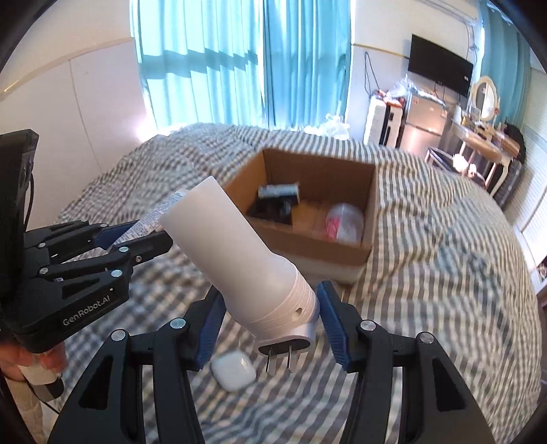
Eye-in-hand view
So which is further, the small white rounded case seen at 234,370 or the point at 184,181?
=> point at 184,181
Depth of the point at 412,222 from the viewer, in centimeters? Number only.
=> 36.0
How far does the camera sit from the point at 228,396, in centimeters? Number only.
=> 19.7
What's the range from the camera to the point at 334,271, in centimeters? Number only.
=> 26.6
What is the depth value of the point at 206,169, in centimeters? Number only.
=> 47.6
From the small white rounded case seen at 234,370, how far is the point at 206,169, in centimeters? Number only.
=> 42.7
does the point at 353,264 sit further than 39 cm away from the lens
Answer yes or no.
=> no
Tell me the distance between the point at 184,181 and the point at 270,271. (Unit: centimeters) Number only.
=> 39.0
